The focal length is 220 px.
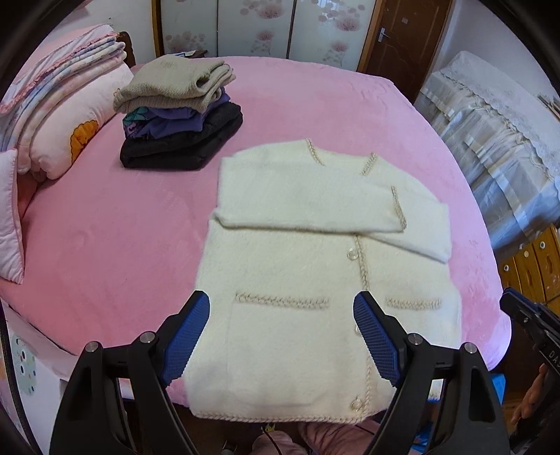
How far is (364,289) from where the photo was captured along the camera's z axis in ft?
1.140

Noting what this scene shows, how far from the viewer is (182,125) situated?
0.406 meters

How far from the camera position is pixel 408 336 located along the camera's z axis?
0.070m

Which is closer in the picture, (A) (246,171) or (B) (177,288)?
(B) (177,288)

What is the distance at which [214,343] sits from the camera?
28.9 centimetres

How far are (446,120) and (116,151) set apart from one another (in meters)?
1.906

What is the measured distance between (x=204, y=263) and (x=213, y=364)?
16.8 cm

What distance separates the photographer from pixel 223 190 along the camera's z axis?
422mm

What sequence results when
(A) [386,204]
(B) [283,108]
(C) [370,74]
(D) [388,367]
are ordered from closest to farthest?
(D) [388,367]
(A) [386,204]
(B) [283,108]
(C) [370,74]

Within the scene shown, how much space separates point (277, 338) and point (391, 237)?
305 millimetres

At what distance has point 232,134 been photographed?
1.839 feet

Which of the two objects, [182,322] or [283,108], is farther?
[283,108]

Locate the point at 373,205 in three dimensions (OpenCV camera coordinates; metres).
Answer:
(0.206, -0.072, 0.441)

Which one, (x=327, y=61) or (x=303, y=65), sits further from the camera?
(x=327, y=61)

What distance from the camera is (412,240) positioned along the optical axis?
16.29 inches

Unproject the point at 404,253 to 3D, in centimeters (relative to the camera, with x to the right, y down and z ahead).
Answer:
(26.6, 3.3, 40.7)

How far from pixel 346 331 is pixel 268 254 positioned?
0.186 metres

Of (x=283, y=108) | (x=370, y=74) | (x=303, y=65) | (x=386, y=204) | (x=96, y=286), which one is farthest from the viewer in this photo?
(x=370, y=74)

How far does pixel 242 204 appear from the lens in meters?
0.408

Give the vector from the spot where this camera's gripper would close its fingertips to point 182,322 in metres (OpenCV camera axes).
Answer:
(-0.042, 0.002, -0.048)

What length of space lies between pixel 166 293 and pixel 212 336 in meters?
0.112

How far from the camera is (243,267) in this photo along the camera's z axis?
1.172 ft

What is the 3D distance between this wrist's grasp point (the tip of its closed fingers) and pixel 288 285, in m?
0.222

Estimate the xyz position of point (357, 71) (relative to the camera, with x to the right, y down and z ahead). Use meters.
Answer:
(0.777, -1.666, 1.580)

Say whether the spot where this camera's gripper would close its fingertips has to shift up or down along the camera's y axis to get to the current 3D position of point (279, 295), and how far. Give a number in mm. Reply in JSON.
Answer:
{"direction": "down", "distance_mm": 57}

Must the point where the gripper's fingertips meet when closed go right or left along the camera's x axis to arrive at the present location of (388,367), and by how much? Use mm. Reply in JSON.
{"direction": "right", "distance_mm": 43}

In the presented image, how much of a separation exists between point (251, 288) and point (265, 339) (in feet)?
0.279
